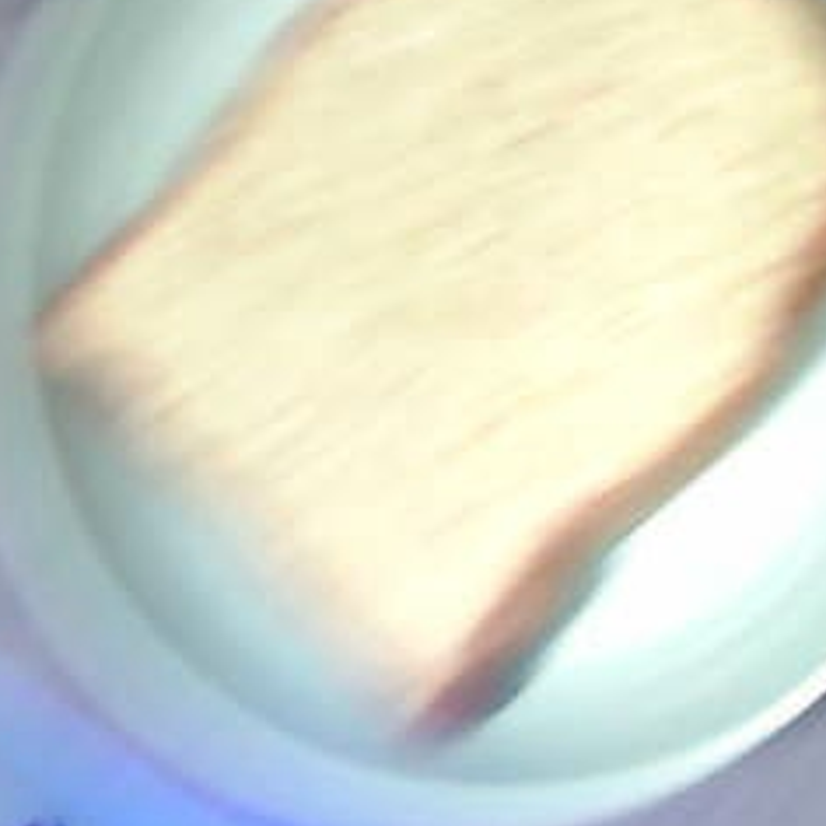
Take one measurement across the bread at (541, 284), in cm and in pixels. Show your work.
Actual size ≈ 11.3 cm
Edge pixels: (281, 46), (717, 446)
Apparent size = √((717 − 281)² + (446 − 46)²) = 592 px
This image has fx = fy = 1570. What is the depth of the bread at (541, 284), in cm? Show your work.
Distance = focal length × actual size ÷ apparent size = 1570 × 11.3 ÷ 592 = 30.0 cm
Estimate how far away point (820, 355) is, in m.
0.28
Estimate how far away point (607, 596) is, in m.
0.29
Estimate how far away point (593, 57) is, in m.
0.28
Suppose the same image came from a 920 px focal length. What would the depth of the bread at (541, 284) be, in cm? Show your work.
Distance = focal length × actual size ÷ apparent size = 920 × 11.3 ÷ 592 = 17.6 cm
